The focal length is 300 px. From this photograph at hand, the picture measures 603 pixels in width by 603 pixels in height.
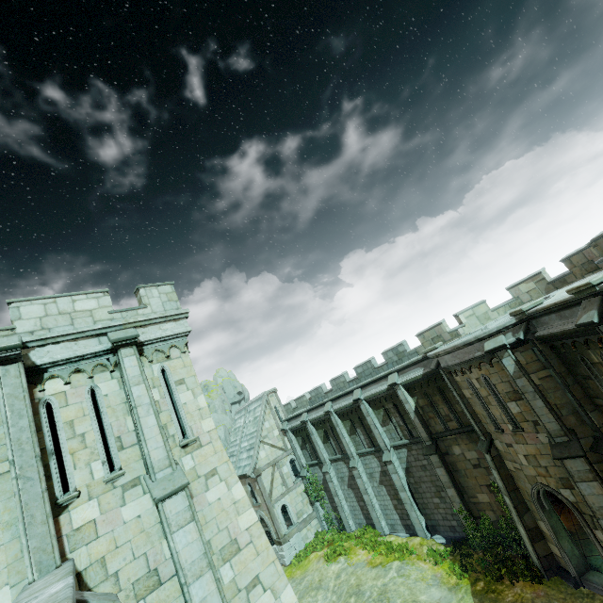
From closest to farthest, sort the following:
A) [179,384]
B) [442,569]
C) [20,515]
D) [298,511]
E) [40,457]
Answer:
[20,515] < [40,457] < [179,384] < [442,569] < [298,511]

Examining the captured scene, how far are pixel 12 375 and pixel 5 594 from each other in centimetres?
439

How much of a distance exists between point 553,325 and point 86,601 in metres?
14.1

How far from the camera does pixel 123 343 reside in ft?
29.7

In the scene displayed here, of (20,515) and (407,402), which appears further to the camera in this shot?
(407,402)

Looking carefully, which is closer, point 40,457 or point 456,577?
point 40,457

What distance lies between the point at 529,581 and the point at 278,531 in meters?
18.5

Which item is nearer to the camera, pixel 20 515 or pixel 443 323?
pixel 20 515

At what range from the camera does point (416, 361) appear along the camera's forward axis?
18.6 metres

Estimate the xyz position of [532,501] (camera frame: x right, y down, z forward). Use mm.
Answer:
(10075, 8721, 13133)

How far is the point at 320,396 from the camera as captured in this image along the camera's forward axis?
31.3m

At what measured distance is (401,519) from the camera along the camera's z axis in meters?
21.0

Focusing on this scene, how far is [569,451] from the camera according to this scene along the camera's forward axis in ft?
36.2

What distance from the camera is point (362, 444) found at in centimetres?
2331

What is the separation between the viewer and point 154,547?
7.44 metres

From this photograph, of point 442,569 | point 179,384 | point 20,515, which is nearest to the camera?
point 20,515

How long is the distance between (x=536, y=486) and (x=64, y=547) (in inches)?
651

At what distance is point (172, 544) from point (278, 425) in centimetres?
2390

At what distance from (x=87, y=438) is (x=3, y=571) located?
8.64ft

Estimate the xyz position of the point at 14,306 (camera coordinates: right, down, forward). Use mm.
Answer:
(-7888, 142, 8289)

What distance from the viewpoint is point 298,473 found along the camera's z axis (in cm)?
3141

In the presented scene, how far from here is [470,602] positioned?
1373cm

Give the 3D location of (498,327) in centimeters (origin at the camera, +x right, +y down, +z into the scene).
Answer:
(803, 105, 1227)
